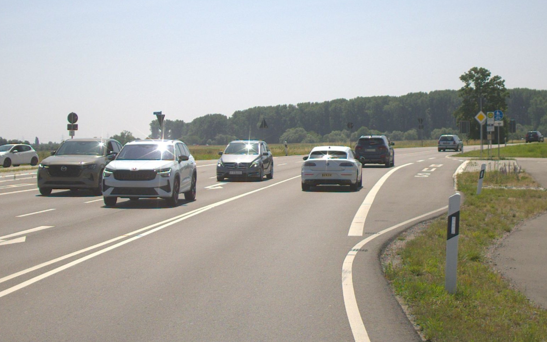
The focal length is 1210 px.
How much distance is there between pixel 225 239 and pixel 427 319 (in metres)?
9.19

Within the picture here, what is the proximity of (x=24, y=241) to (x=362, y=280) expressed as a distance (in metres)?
7.29

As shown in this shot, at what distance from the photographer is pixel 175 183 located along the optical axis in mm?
30209

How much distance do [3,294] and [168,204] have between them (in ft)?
60.0

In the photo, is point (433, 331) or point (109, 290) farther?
point (109, 290)

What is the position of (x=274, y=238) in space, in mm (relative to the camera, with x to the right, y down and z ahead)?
(20, 1127, 20213)

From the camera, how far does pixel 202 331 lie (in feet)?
33.5

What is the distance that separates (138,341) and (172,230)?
12439 mm

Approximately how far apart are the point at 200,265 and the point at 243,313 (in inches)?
173

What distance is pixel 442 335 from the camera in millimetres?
10165

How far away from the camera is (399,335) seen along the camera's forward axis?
33.3 ft

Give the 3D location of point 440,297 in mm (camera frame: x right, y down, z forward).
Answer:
(1696, 1282, 12361)

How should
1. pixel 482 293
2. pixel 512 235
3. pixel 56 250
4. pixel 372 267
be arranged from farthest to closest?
pixel 512 235 > pixel 56 250 > pixel 372 267 > pixel 482 293

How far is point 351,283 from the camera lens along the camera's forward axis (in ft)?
45.6

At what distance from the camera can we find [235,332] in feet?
33.5

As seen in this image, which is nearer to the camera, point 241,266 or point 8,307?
point 8,307

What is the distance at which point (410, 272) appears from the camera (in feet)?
48.2

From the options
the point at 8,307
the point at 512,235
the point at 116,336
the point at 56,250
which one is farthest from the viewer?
the point at 512,235

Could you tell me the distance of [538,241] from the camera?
862 inches

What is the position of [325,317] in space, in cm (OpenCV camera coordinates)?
(47, 132, 1107)

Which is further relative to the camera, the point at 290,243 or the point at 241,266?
the point at 290,243

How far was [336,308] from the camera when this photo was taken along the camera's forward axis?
11.6 m

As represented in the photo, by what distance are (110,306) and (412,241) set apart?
32.4 ft
